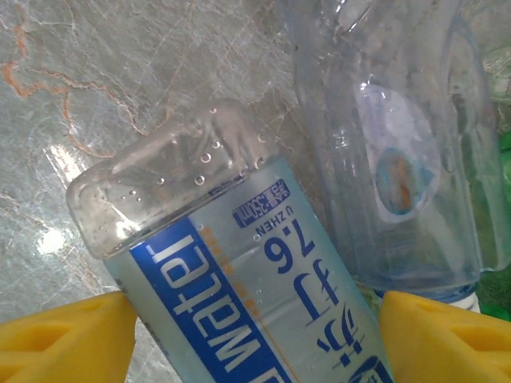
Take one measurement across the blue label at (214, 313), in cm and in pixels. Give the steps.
True size ≈ 1.7 cm
Edge pixels: (183, 333), (238, 298)
Size in the image = sqrt((238 - 183)^2 + (333 - 298)^2) = 65 px
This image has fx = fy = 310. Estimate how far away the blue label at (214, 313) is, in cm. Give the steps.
Depth = focal length * true size / size in the image = 310 * 1.7 / 65 = 8.1 cm
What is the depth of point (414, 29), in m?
0.134
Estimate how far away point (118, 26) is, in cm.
12.1
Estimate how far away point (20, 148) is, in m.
0.120
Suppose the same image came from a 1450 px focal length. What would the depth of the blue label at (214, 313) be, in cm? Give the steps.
Depth = focal length * true size / size in the image = 1450 * 1.7 / 65 = 37.9 cm
